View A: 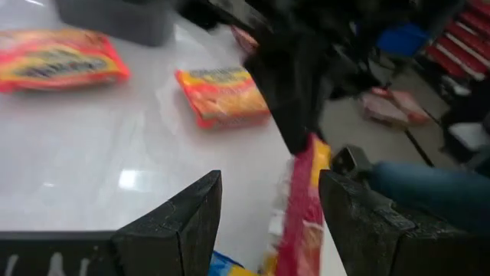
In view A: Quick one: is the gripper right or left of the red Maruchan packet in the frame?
right
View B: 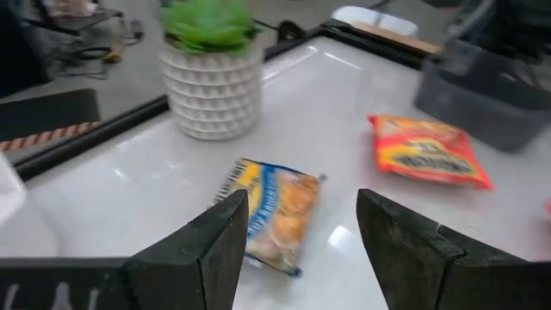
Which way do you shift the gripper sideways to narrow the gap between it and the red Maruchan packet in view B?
right
